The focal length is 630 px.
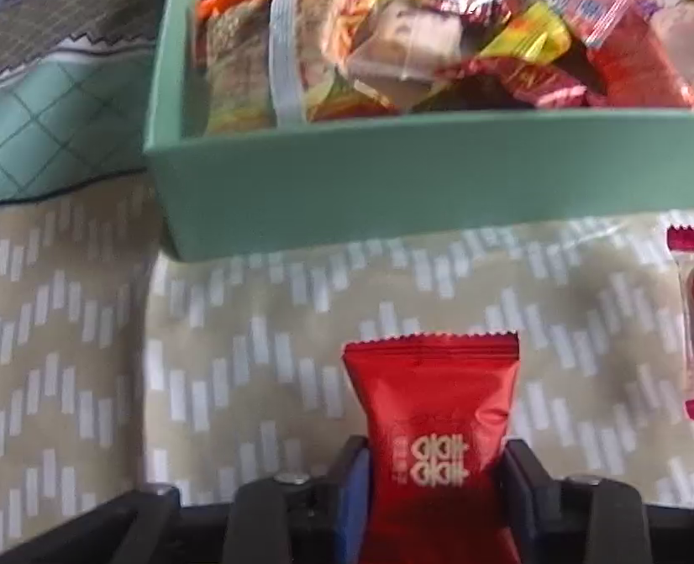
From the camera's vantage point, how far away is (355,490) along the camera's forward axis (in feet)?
0.394

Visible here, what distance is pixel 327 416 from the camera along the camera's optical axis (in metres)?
0.189

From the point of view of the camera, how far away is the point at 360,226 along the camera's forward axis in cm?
21.5

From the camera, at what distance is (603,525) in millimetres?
82

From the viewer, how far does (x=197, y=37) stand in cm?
24.4

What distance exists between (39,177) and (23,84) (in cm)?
5.6

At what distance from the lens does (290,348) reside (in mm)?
200

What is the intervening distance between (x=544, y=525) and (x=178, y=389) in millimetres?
128

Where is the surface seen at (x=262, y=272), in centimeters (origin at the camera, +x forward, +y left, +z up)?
(21.4, 2.9, 0.3)

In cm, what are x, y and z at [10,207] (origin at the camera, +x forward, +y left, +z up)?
(23.8, 14.4, 3.2)

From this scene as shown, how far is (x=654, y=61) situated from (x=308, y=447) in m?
0.228

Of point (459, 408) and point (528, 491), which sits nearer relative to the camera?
point (528, 491)

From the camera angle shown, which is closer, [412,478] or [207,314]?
[412,478]

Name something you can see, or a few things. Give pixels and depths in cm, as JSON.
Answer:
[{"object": "red packet", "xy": [431, 434], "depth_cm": 14.6}, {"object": "beige zigzag cloth", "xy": [6, 350], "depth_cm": 20.4}]

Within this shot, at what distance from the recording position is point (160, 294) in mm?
206

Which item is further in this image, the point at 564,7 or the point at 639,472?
the point at 564,7

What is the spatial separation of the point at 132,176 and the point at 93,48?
0.315 feet

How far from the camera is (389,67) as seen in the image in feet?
0.823
